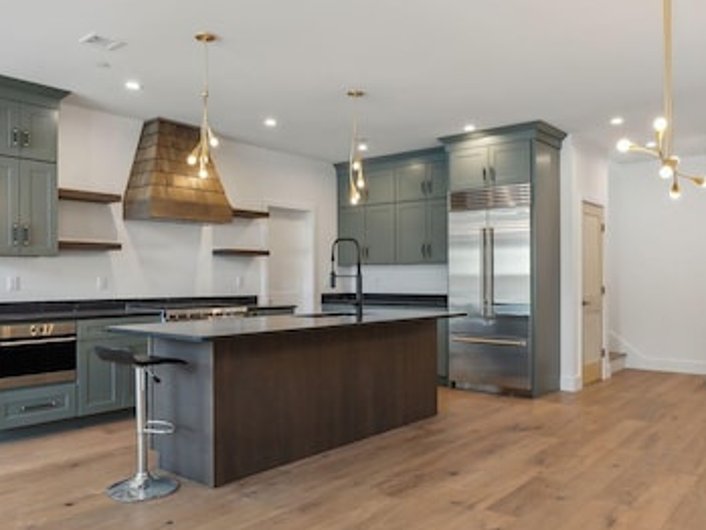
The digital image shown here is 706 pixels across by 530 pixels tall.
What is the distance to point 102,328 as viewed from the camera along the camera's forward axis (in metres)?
5.06

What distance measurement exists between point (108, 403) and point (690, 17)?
4.93 m

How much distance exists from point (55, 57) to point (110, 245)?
1785mm

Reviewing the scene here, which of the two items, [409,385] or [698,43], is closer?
[698,43]

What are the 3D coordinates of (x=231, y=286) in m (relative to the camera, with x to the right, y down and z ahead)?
(-1.37, 0.25, 7.07)

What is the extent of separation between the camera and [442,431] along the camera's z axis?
4.90m

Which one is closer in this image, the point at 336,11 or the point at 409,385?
the point at 336,11

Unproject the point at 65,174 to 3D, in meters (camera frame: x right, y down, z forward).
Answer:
(-2.55, -0.79, 5.56)

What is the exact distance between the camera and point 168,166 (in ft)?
19.5

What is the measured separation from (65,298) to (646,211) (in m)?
6.82

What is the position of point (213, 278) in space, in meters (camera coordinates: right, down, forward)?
(-1.53, 0.15, 6.85)

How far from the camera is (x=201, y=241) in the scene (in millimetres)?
6613

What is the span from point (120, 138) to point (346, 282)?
11.4 ft

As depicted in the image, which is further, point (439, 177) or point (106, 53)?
point (439, 177)

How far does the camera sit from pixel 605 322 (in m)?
7.57

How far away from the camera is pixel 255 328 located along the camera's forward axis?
3.81 metres

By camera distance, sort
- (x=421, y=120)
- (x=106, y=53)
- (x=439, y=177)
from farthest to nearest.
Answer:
1. (x=439, y=177)
2. (x=421, y=120)
3. (x=106, y=53)

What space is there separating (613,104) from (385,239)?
10.2 feet

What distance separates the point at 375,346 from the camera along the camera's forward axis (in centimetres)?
480

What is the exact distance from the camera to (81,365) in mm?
4943

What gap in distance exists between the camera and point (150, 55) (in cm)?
434

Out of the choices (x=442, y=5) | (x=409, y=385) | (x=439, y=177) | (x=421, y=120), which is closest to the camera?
(x=442, y=5)

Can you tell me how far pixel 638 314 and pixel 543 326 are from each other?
2404 millimetres
